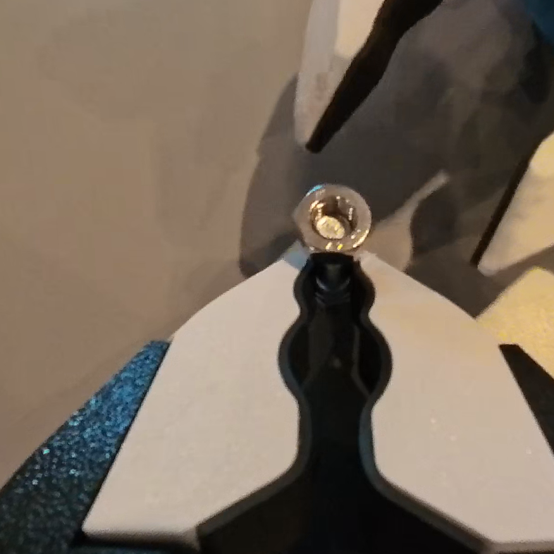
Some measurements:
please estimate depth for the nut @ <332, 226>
0.118m

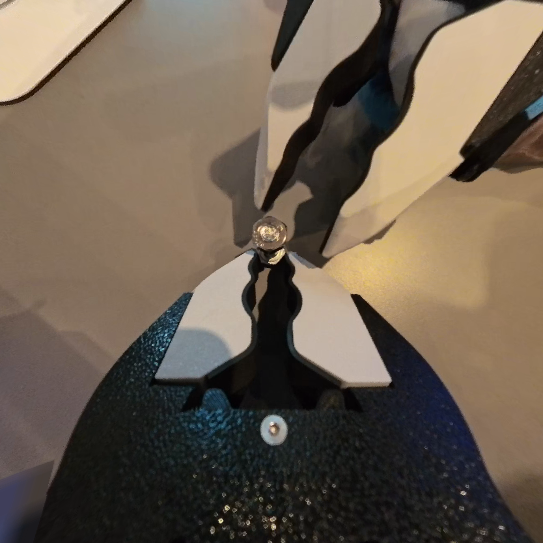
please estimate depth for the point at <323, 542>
0.036m

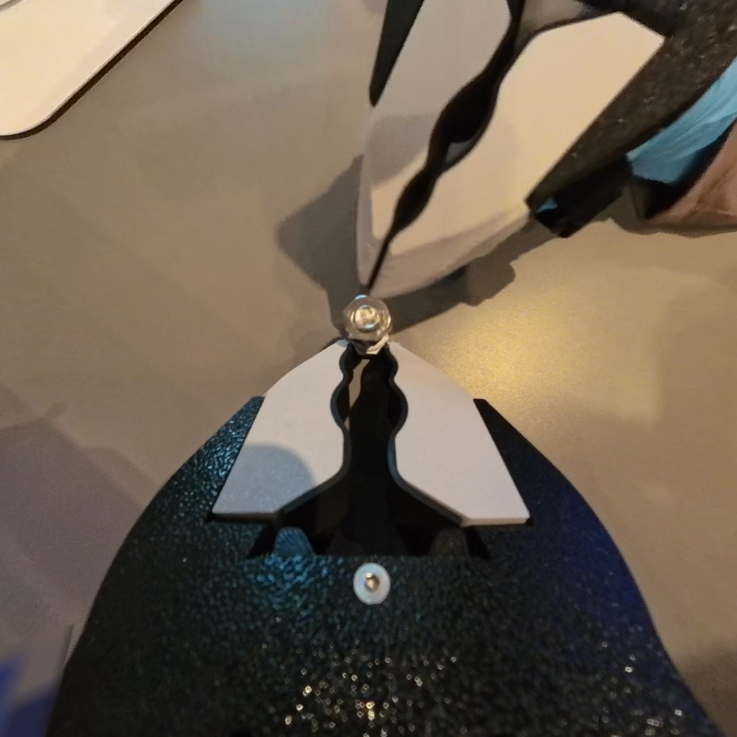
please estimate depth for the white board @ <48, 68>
0.177m

